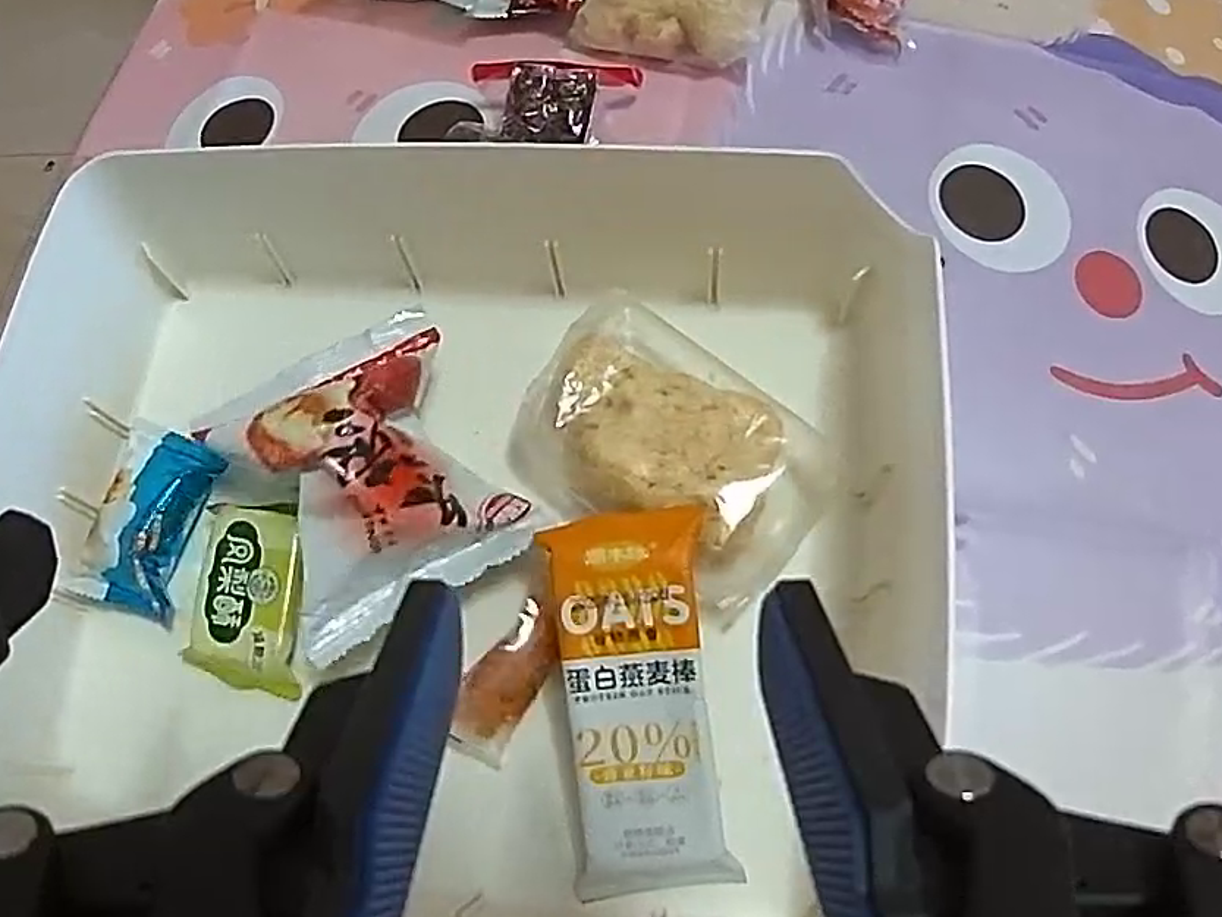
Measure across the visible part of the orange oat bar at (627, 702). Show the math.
Physical size ≈ 4.2 cm
Edges: (564, 710), (705, 694)
Size in pixels = √((705 − 564)² + (710 − 694)²) = 142 px
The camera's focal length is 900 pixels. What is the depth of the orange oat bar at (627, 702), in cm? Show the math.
Distance from the camera = focal length × physical size ÷ size in pixels = 900 × 4.2 ÷ 142 = 26.6 cm
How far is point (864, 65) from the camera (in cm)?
39.6
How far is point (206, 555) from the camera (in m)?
0.301
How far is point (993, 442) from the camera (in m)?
0.315
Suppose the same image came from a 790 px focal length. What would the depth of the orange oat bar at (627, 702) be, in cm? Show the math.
Distance from the camera = focal length × physical size ÷ size in pixels = 790 × 4.2 ÷ 142 = 23.4 cm
